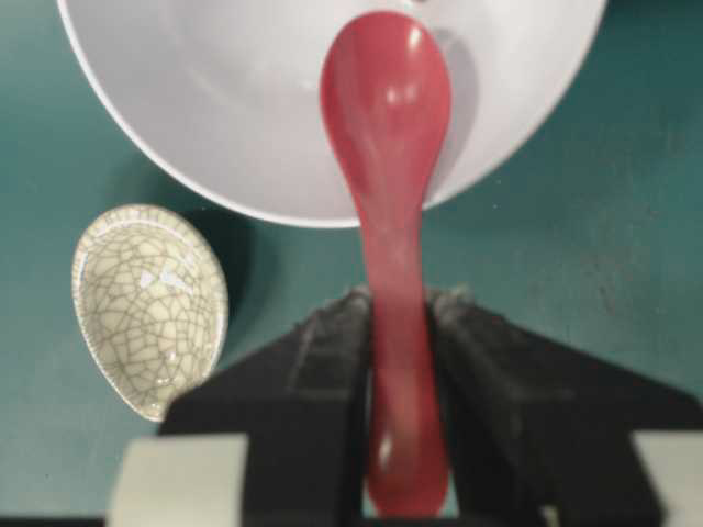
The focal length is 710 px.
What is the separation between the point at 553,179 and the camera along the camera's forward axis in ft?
0.841

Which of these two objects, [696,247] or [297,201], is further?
[696,247]

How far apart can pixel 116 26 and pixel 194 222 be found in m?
0.091

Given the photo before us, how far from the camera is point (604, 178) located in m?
0.253

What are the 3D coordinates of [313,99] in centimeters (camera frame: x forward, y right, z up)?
(24.5, -1.1, 6.0)

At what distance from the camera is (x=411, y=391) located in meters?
0.145

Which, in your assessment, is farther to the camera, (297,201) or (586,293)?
(586,293)

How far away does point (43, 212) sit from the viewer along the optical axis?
0.989 ft

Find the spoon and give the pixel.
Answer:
[390, 122]

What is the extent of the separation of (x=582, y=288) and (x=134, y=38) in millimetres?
178

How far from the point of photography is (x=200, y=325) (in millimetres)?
285

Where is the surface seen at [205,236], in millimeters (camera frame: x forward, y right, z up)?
(289, -57, 15)

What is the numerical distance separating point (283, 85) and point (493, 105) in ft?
0.252

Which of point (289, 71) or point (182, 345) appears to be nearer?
point (289, 71)

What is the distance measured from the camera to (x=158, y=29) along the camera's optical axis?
22.8cm

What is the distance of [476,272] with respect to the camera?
272 millimetres

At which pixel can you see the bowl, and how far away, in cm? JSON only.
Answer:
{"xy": [221, 99], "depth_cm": 23.6}

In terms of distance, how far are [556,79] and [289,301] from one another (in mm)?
143

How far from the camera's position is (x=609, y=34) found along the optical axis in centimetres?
23.9
